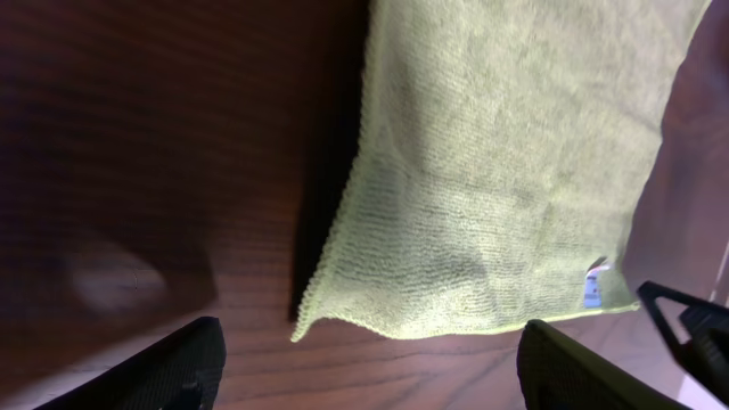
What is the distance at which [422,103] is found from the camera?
13.1cm

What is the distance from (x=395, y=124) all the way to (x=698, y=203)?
0.525 meters

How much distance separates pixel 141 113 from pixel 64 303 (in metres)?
0.047

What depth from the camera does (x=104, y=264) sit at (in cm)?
8.7

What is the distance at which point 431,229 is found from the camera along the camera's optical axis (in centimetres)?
14.1

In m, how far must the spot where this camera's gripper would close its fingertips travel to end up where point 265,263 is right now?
0.038

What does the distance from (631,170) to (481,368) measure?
0.186m

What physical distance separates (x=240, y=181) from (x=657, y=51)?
0.297 meters

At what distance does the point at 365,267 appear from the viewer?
0.358 ft

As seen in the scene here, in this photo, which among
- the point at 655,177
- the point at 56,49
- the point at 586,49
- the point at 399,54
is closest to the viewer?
the point at 56,49

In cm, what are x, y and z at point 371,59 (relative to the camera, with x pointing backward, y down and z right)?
(-10.3, -4.1, 0.1)

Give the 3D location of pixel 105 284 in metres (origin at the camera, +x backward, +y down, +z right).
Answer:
(-0.088, 0.019, -0.063)

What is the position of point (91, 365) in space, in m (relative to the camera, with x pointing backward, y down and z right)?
(-0.090, 0.039, -0.068)

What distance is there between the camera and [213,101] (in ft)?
0.307

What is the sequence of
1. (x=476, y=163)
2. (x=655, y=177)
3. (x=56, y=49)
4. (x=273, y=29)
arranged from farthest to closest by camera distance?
1. (x=655, y=177)
2. (x=476, y=163)
3. (x=273, y=29)
4. (x=56, y=49)

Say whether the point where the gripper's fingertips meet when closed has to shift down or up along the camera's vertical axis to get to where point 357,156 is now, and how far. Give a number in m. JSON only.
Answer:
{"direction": "up", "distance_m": 0.046}

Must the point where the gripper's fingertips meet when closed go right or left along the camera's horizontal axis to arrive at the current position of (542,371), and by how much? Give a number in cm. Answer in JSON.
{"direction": "right", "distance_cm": 4.0}

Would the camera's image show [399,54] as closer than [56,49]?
No

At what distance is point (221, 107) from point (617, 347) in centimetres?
44.6

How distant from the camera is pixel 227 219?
0.336 ft

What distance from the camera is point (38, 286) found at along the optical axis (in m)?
0.080

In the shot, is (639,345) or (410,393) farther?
(639,345)

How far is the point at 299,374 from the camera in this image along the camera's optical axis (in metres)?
0.130

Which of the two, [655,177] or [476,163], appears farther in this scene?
[655,177]

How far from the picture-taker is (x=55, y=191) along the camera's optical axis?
78 millimetres

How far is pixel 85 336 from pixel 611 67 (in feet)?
0.889

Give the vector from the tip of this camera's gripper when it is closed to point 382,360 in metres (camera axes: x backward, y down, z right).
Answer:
(-0.061, 0.032, 0.007)
